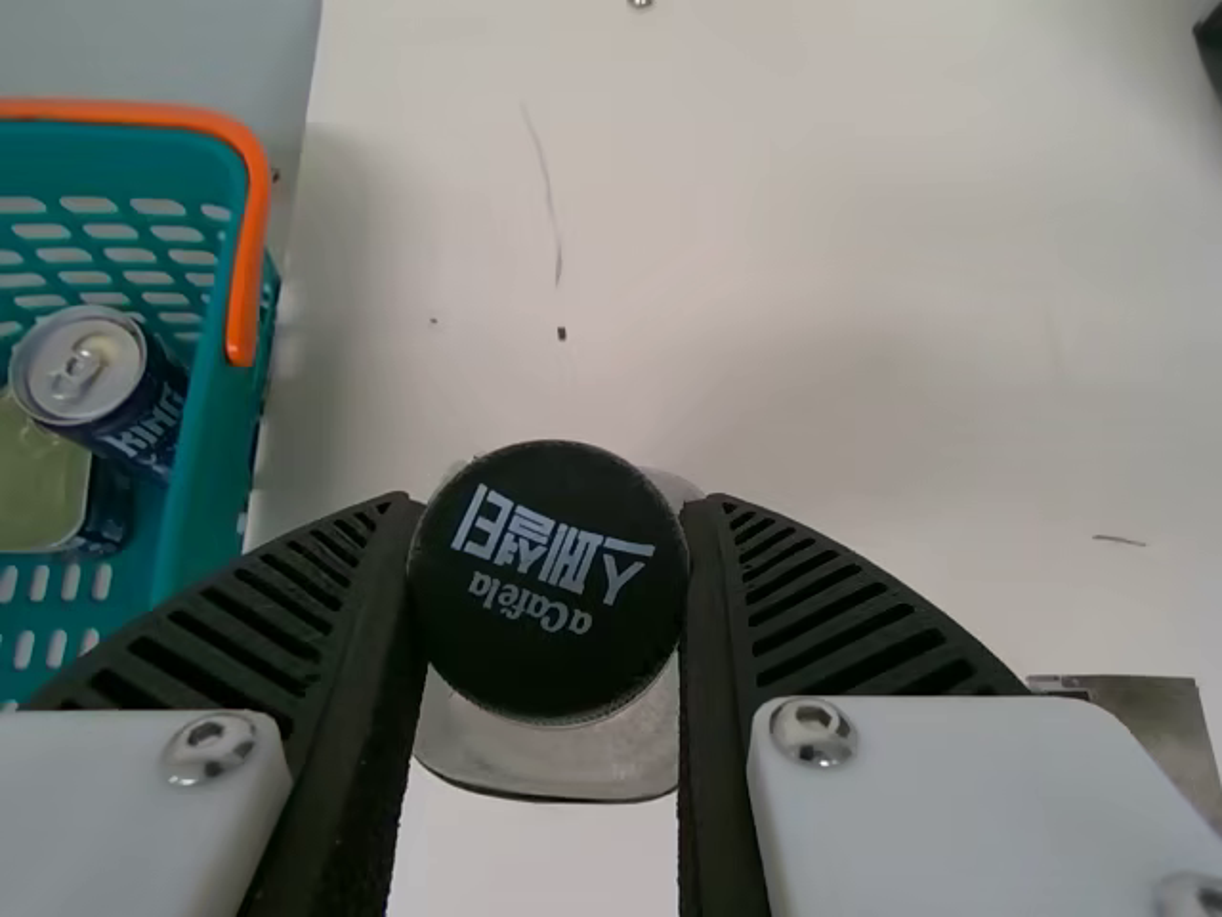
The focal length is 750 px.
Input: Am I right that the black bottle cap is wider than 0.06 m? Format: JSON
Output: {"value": false}
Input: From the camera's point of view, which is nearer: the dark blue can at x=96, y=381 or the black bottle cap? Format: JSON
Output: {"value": "black bottle cap"}
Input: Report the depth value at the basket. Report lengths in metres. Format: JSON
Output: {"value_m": 0.35}
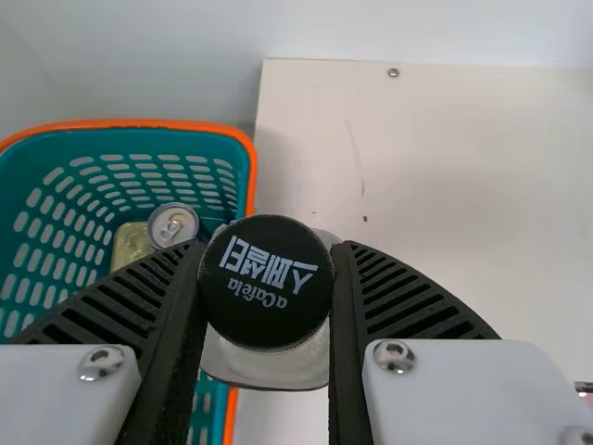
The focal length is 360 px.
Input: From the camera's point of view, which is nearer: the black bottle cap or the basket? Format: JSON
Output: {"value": "black bottle cap"}
